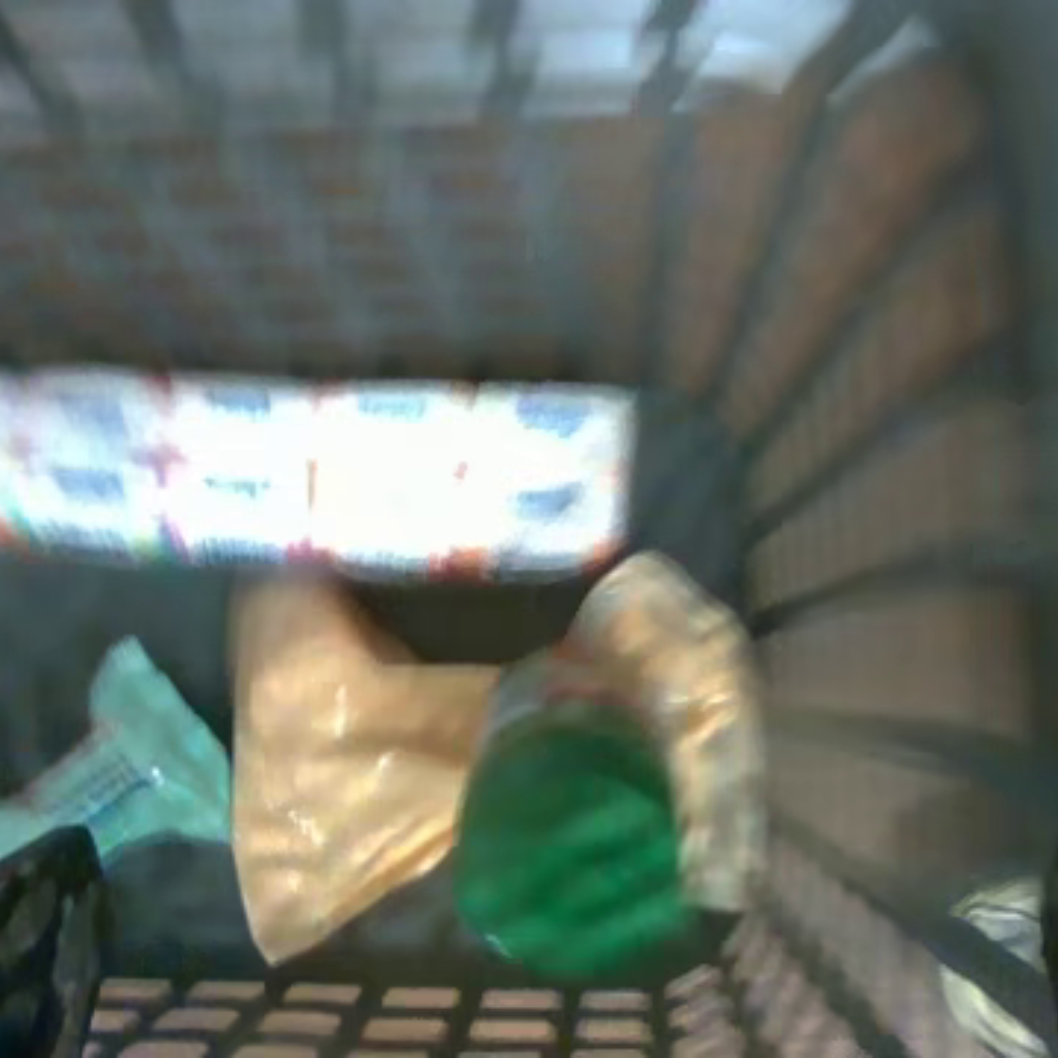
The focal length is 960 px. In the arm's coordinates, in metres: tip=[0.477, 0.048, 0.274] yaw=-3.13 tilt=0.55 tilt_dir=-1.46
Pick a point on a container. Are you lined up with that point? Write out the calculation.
Container: at (648, 195)
Going straight down, the gripper lands at: (631, 703)
Error right in the image ≈ 0.007 m
Error up in the image ≈ 0.149 m
Image right, in the arm's axes = (cos(yaw), sin(yaw)) = (cos(-3.13), sin(-3.13)) = (-1.000, -0.012)
Image up, in the arm's axes = (-sin(yaw), cos(yaw)) = (0.012, -1.000)
Move = error right × image right + error up × image up = 0.007 × (-1.000, -0.012) + 0.149 × (0.012, -1.000) = (-0.005, -0.149) m
Goal = tip + move = (0.477, 0.048) + (-0.005, -0.149) = (0.472, -0.101) m
Distance to move = √((-0.005)² + (-0.149)²) = 0.149 m
Lined up (within 0.02 m)? 0.149 ≥ 0.02, so no
